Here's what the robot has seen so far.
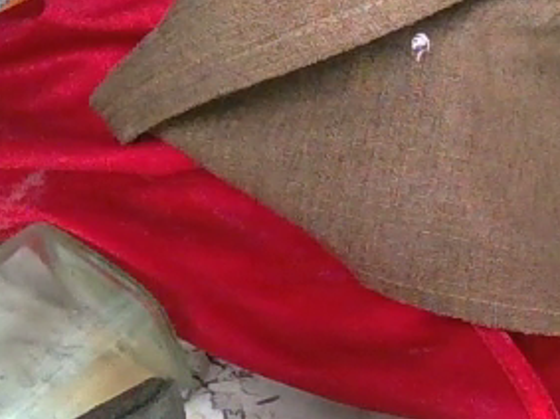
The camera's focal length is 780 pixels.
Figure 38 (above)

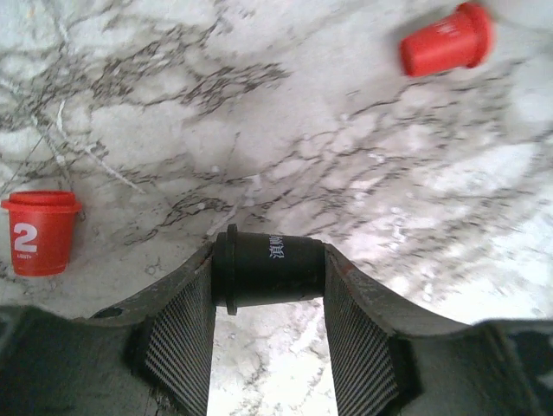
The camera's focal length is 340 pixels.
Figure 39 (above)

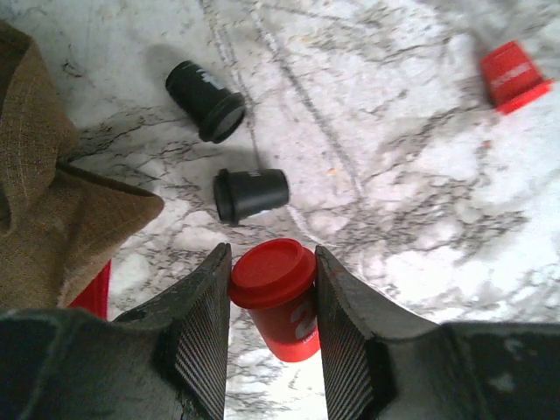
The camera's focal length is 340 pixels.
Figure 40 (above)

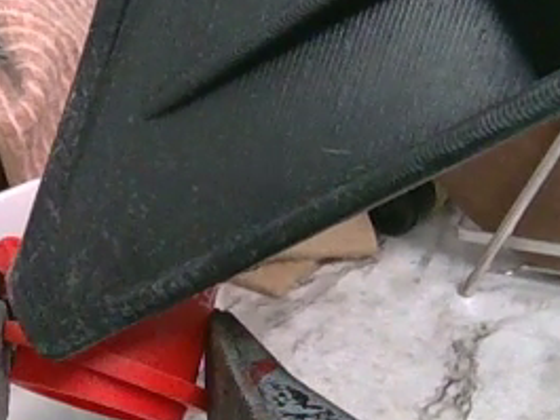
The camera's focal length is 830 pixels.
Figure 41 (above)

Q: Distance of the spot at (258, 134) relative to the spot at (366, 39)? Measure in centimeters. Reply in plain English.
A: It comes to 1.7 cm.
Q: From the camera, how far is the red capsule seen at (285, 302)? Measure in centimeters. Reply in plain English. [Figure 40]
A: 12.0 cm, roughly.
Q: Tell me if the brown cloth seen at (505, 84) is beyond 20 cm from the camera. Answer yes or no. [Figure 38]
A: yes
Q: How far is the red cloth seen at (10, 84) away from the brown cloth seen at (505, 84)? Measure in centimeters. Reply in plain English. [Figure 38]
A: 19.6 cm
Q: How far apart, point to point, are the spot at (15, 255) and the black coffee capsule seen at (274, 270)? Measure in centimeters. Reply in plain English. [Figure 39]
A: It comes to 14.2 cm.
